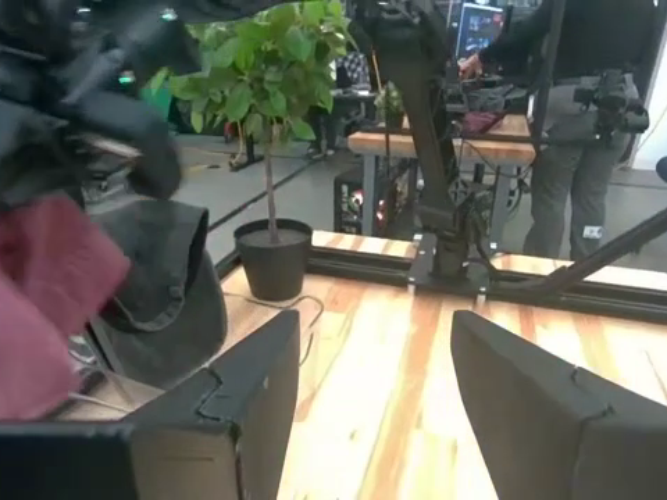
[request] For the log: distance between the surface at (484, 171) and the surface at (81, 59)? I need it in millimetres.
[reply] ~1753 millimetres.
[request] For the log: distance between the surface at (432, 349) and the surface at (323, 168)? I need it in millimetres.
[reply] ~3829 millimetres.
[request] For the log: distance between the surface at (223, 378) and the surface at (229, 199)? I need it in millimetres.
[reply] ~3611 millimetres.
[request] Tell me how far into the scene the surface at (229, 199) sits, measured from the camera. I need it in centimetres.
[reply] ~356.5 centimetres.
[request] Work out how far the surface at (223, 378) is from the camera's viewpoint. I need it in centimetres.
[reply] ~6.9 centimetres.
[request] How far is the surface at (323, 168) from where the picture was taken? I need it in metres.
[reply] ~4.292 metres.
